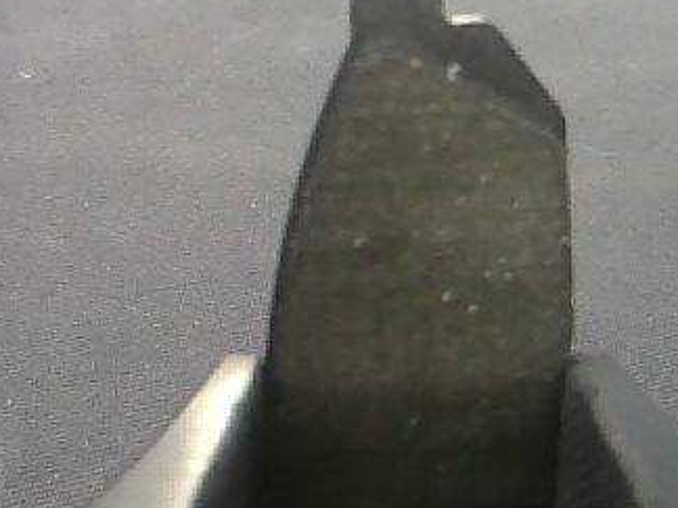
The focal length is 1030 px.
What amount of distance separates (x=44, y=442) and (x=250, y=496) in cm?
30.8

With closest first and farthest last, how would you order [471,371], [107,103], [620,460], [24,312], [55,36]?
[620,460] → [471,371] → [24,312] → [107,103] → [55,36]

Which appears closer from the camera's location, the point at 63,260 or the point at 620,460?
the point at 620,460

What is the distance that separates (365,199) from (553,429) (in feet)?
0.107

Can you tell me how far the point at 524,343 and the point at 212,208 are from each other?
401mm

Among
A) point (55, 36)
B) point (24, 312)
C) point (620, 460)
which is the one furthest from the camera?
point (55, 36)

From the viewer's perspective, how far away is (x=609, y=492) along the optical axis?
0.095 metres

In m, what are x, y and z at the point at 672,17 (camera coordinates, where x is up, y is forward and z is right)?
(0.161, 0.679, 0.227)

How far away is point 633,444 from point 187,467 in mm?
41

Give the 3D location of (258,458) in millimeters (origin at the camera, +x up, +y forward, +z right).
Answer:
(-22, 116, -9)

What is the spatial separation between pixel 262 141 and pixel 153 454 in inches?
17.78

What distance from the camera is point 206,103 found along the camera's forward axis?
0.573 m

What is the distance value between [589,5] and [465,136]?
2.019ft

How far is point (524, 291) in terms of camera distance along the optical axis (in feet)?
0.373

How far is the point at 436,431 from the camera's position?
115 millimetres

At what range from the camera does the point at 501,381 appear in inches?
4.47

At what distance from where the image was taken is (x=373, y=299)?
0.374 feet

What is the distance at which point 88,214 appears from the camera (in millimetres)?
498

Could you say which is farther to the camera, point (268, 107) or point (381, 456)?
point (268, 107)

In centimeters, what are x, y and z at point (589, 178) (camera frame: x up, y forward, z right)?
(3.9, 53.2, 13.1)

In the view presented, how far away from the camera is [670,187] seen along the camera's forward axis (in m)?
0.531

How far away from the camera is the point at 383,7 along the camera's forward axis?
0.386 ft

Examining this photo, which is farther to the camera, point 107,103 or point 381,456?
point 107,103
